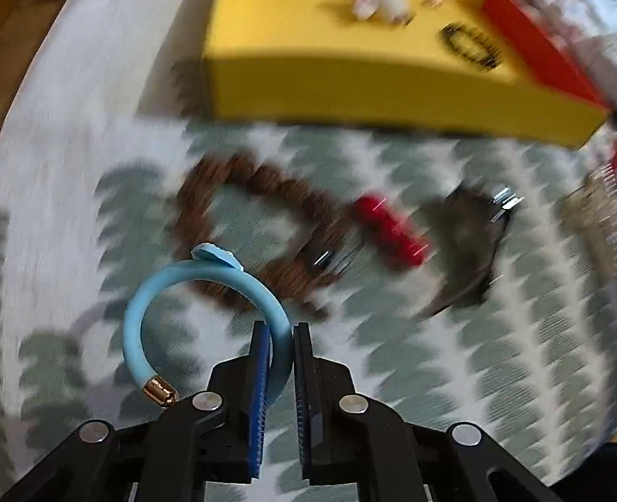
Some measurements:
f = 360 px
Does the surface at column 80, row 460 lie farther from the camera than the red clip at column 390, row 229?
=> no
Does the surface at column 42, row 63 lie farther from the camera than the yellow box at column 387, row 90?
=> yes
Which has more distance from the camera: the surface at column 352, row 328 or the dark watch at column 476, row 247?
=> Probably the dark watch at column 476, row 247.
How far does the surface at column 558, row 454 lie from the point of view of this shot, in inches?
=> The depth is 7.1 inches.
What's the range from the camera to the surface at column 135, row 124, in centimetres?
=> 21.5 centimetres, roughly.
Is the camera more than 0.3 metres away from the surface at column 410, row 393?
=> no
